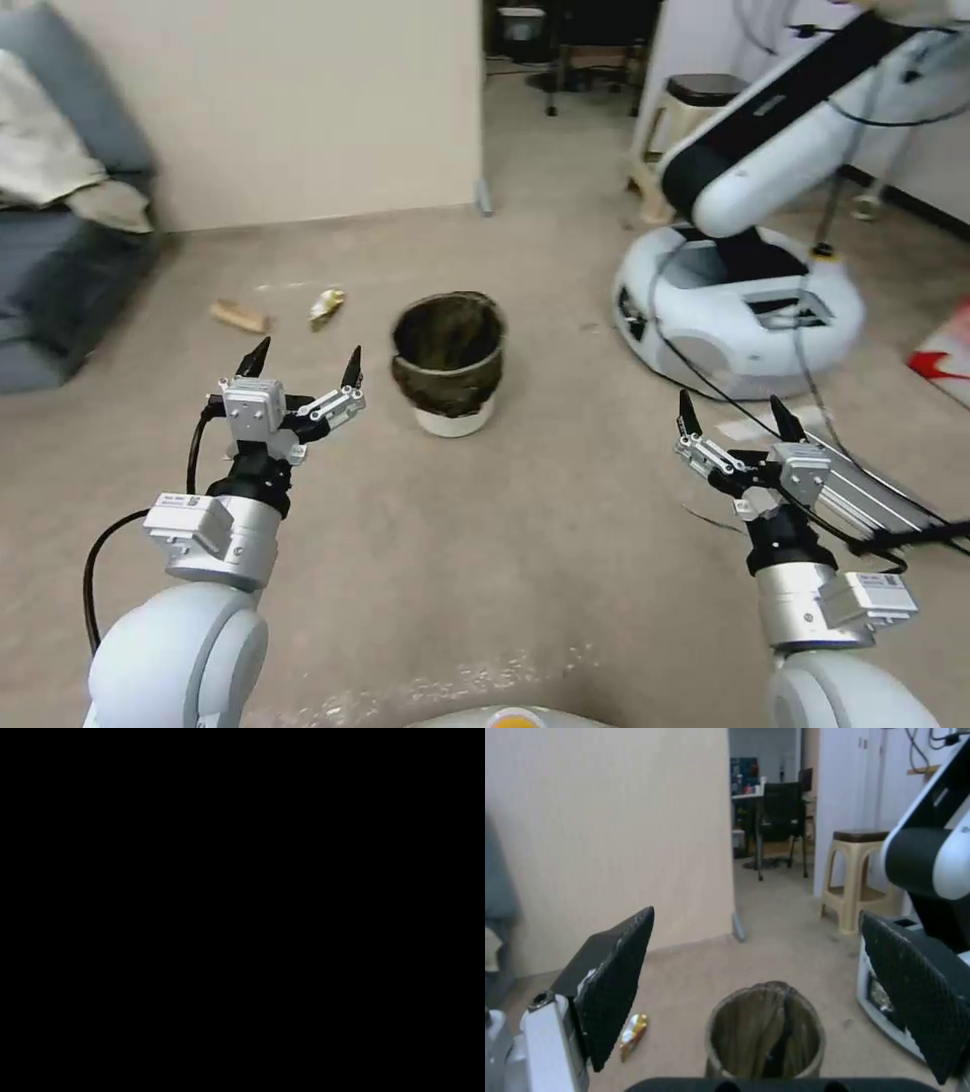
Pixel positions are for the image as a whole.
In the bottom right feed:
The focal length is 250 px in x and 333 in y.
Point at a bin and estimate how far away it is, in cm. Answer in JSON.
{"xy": [764, 1033], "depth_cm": 66.5}
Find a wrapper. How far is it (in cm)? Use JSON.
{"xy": [632, 1034], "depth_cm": 90.2}
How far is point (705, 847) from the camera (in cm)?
147.5
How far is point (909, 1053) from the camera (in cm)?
80.0
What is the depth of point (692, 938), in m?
1.56
